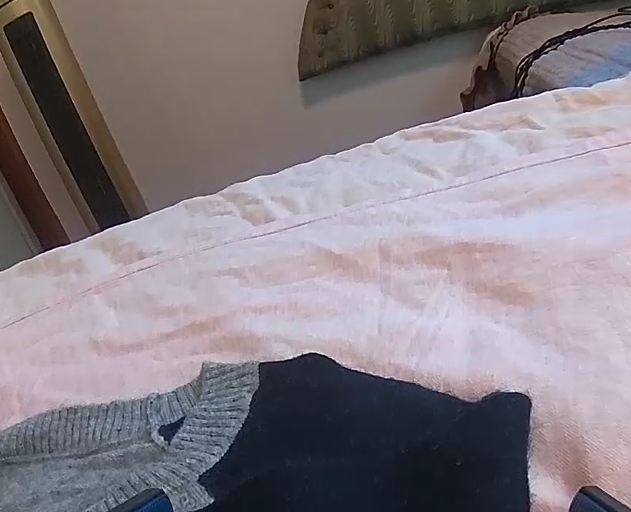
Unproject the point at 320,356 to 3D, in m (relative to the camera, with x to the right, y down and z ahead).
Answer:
(0.002, 0.038, 0.225)

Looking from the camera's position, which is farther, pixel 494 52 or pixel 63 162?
pixel 63 162

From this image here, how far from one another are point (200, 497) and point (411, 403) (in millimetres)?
75

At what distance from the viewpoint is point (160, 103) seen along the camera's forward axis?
1.28 meters

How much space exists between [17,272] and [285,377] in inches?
18.44

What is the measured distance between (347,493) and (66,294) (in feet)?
1.14

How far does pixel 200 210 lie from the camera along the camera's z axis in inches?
19.57

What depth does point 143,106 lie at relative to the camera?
1.28 meters

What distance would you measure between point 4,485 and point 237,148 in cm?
113.3

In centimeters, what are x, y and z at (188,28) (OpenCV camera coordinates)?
(-27.5, -49.3, 120.6)

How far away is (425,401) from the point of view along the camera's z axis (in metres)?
0.18

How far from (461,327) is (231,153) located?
45.74 inches

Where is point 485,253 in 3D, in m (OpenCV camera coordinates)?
(0.073, -0.002, 0.251)

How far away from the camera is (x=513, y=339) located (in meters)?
0.19

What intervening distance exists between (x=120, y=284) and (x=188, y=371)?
0.17 meters

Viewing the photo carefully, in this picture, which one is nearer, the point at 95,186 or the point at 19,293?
the point at 19,293

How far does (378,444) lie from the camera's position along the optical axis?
0.17 m

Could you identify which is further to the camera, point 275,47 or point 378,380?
point 275,47

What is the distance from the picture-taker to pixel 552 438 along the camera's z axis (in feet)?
0.48

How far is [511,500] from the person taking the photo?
131 mm

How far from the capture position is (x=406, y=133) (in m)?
0.48

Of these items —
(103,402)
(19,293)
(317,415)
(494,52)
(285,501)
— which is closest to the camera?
(285,501)

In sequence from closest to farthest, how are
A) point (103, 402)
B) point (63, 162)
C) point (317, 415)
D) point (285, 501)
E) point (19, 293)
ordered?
point (285, 501) < point (317, 415) < point (103, 402) < point (19, 293) < point (63, 162)
